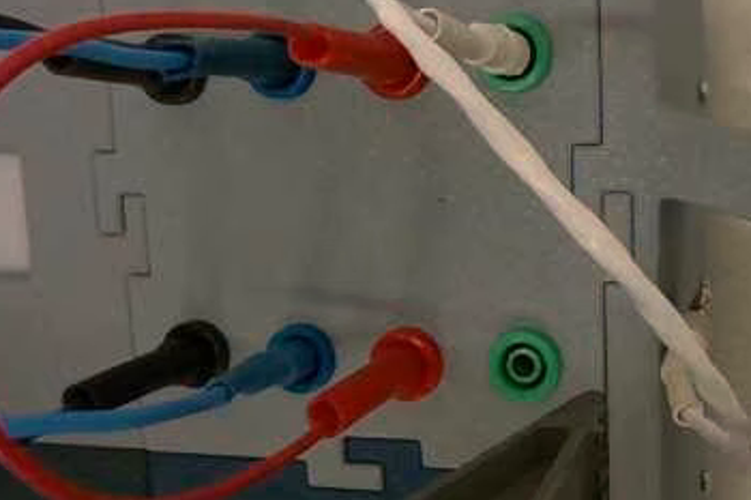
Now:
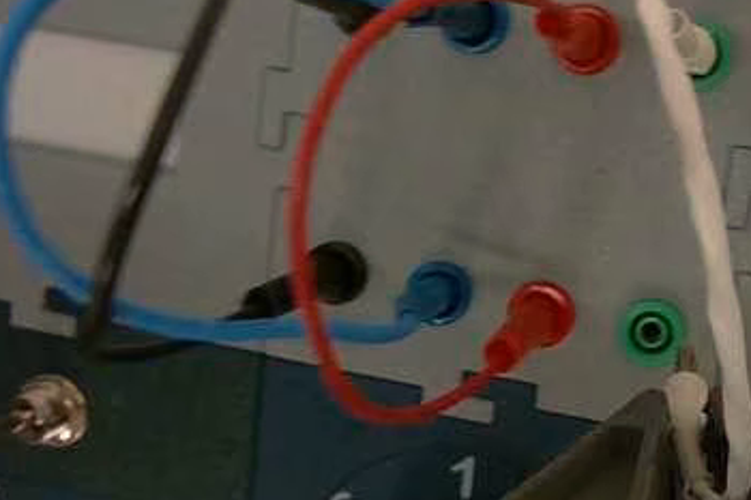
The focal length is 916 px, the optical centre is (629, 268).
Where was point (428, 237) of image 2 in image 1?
[281, 301]
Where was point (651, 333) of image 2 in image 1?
[524, 366]
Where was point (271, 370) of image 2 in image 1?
[157, 466]
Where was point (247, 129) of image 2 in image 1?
[87, 219]
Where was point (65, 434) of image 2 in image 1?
out of view
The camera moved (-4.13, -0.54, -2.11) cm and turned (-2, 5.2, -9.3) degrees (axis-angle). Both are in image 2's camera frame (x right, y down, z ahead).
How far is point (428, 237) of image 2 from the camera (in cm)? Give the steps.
In image 1: (281, 301)
Lens distortion: small
Corrected for the turn = (281, 301) rotated by (2, -5.2, 9.3) degrees = (184, 204)
Disparity in x = 184 − 428 = -244 px
Pixels from centre = 184 − 629 = -445 px
Depth = (focal length × move right − pixels from centre × move ahead) / disparity = (916 × (-4.13) − (-445) × (-2.11)) / (-244) = (-3783.08 − 938.95) / (-244) = -4722.03 / (-244) = 19.4 cm
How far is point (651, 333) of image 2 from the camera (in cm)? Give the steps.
In image 1: (524, 366)
Lens distortion: small
Corrected for the turn = (524, 366) rotated by (2, -5.2, 9.3) degrees = (427, 310)
Disparity in x = 427 − 651 = -224 px
Pixels from centre = 427 − 629 = -202 px
Depth = (focal length × move right − pixels from centre × move ahead) / disparity = (916 × (-4.13) − (-202) × (-2.11)) / (-224) = (-3783.08 − 426.22) / (-224) = -4209.3 / (-224) = 18.8 cm
